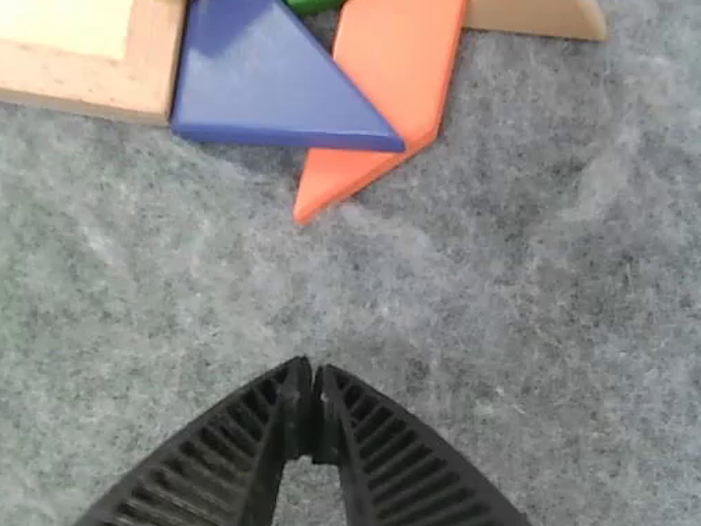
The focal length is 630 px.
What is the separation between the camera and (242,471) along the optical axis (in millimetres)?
94

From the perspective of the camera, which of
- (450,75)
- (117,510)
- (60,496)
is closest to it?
(117,510)

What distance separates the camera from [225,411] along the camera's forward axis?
0.10 meters

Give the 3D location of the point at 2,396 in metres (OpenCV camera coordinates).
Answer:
(-0.068, 0.026, 0.122)

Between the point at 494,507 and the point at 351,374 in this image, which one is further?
the point at 351,374

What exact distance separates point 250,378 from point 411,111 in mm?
64

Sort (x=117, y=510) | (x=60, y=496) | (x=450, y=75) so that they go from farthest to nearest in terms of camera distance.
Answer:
(x=450, y=75) > (x=60, y=496) > (x=117, y=510)

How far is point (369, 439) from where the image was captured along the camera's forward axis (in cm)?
10.4

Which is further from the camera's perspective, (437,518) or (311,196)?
(311,196)

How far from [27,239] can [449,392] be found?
0.09 metres

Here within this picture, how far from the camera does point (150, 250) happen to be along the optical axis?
12.9cm

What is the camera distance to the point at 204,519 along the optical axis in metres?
0.08

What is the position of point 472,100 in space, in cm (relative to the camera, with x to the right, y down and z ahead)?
(2.7, -3.6, 14.3)

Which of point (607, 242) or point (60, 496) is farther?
point (607, 242)

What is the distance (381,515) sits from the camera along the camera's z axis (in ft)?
0.29

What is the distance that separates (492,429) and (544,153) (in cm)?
6.3

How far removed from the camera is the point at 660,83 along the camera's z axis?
15.0 centimetres

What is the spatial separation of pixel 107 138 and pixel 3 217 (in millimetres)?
25

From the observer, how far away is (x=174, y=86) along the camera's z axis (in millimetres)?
128

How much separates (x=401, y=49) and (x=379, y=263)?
0.147 feet

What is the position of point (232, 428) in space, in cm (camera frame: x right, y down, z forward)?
(-1.9, 2.7, 10.2)

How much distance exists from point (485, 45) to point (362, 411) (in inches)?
3.40

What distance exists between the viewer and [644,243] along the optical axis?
0.482ft
